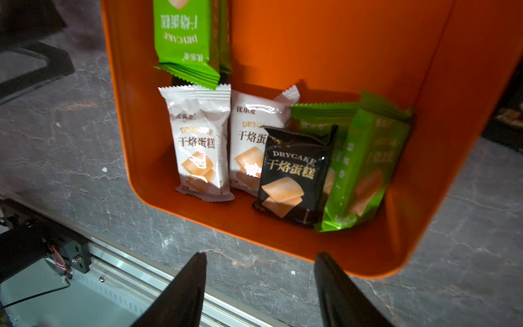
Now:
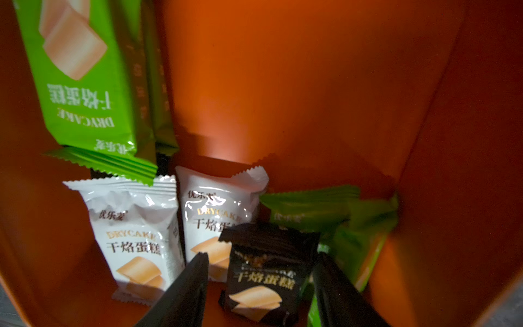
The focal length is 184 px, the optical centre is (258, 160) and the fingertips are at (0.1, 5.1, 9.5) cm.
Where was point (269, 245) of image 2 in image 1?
[297, 132]
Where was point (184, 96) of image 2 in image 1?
[240, 34]
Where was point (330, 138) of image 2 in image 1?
[351, 62]
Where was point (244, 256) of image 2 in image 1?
[276, 139]
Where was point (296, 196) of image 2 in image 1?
[321, 108]
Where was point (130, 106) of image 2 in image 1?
[209, 26]
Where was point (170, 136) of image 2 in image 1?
[228, 62]
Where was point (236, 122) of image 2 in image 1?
[277, 53]
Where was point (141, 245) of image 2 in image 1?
[202, 141]
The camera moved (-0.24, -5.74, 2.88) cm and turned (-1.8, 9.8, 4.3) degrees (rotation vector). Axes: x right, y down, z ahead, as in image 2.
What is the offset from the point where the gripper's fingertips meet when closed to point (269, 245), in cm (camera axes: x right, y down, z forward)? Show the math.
Match in image 1: (297, 132)
Lens distortion: small
Without the rotation = (297, 132) rotated by (1.8, -9.8, -4.3) degrees = (263, 125)
Disparity in y = 125 - 245 = -120 px
Pixels from centre = 125 - 160 = -35 px
Depth = (focal length * move down - pixels from centre * move ahead) / disparity = (184 * (-5.74) - (-35) * 2.88) / (-120) = (-1056.16 - (-100.8)) / (-120) = -955.36 / (-120) = 8.0 cm
Right of the camera ~ 0.5 cm
Down from the camera ~ 3.4 cm
From the fingertips = (right, down, depth) - fingertips = (0.5, 3.4, 8.0) - (0.1, 5.1, 9.5) = (0.4, -1.7, -1.5) cm
Would the fingertips close on that exact spot? no
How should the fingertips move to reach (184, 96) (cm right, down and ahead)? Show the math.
Match in image 1: (240, 34)
Lens distortion: small, but non-square pixels can throw off triangulation
Depth ~ 10.1 cm
Right of the camera ~ -4.0 cm
Down from the camera ~ -3.3 cm
From the fingertips = (right, down, depth) - fingertips = (-4.0, -3.3, 10.1) - (0.1, 5.1, 9.5) = (-4.1, -8.4, 0.6) cm
Would the fingertips close on that exact spot? no
